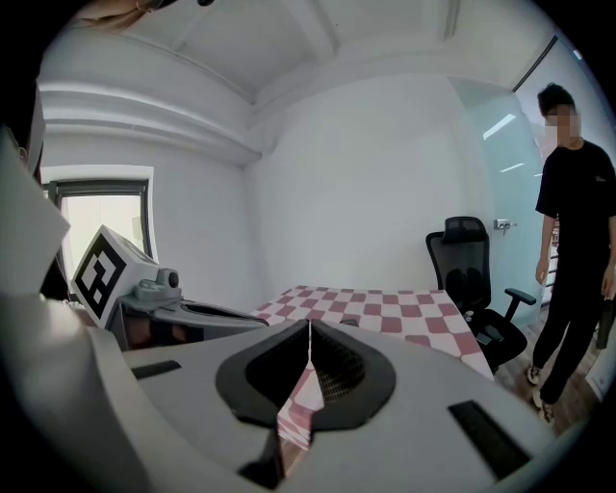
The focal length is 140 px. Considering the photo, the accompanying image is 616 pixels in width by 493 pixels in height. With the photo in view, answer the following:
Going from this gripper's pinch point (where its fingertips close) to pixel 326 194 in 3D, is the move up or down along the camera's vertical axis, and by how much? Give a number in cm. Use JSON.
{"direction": "up", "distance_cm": 51.7}

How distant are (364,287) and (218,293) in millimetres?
1385

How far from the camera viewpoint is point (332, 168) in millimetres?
1180

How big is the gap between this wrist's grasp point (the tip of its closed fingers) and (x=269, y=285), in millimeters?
1713

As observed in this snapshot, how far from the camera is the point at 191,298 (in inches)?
40.03

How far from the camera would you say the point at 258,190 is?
154.7 cm

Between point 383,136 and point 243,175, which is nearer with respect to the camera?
point 383,136

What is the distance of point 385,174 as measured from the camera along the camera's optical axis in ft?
3.333

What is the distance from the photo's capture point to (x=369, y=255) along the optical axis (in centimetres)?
117.3

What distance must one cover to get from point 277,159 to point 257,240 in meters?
0.933

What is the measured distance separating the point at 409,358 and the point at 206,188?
5.536 ft

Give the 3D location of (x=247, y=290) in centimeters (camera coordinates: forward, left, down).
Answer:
(159.6, 72.7, 50.5)

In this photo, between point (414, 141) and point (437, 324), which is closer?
point (437, 324)

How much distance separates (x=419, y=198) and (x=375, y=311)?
0.969 metres

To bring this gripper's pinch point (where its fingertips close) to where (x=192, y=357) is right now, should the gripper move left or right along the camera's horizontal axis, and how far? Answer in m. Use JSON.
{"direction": "left", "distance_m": 0.044}

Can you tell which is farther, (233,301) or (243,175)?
(243,175)

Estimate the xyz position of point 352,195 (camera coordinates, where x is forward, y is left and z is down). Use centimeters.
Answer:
(115.3, -35.9, -43.0)

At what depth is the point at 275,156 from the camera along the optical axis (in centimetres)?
139.0

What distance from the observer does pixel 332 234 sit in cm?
127.9

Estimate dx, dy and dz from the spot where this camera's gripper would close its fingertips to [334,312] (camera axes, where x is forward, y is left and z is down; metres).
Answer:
(0.428, -0.103, 0.201)

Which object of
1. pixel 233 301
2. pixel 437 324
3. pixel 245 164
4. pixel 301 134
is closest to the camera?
pixel 437 324

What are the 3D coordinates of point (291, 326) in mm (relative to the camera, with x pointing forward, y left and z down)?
(93, 13, 55)

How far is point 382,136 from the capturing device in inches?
37.60

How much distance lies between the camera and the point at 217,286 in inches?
49.62

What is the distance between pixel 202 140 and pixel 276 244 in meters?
1.229

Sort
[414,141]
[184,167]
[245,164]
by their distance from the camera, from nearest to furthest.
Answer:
[414,141] < [184,167] < [245,164]

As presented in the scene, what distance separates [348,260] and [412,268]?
535mm
